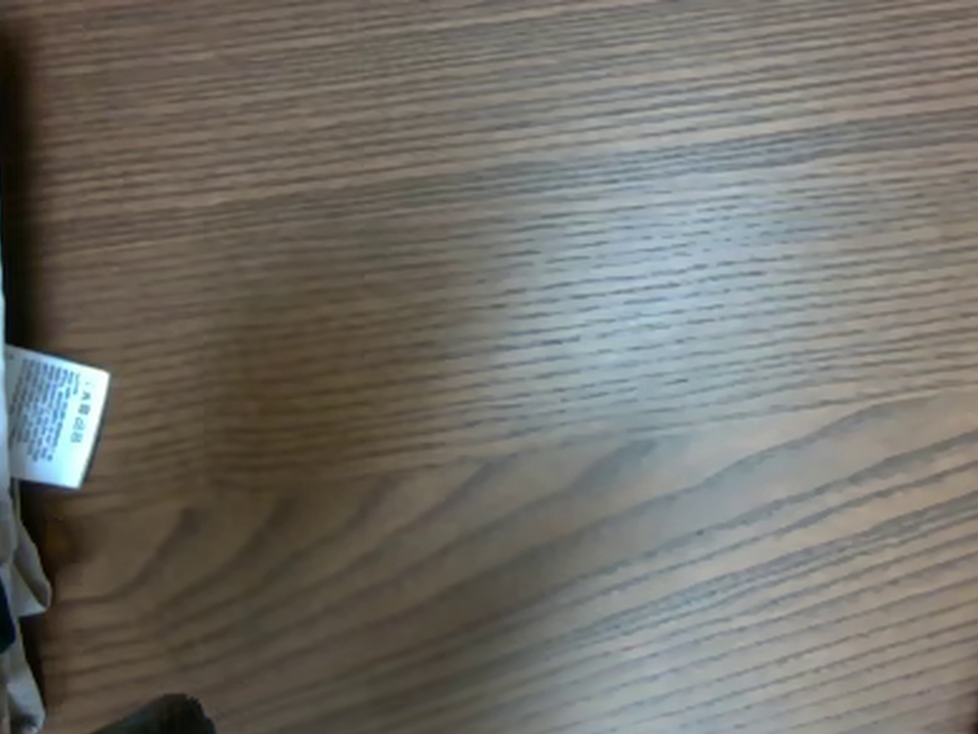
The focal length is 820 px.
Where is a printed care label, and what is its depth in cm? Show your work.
Position in the image: (56, 416)
Edge pixels: (35, 484), (60, 358)
Span in pixels = sqrt((60 - 35)^2 + (484 - 358)^2) = 128 px
Real span ≈ 3.8 cm
Depth = focal length * real span / span in pixels = 820 * 3.8 / 128 = 24.3 cm
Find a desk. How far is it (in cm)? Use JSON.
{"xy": [632, 378], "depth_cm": 26.6}
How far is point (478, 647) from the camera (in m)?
0.27
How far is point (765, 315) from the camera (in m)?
0.27
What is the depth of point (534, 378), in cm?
26.3
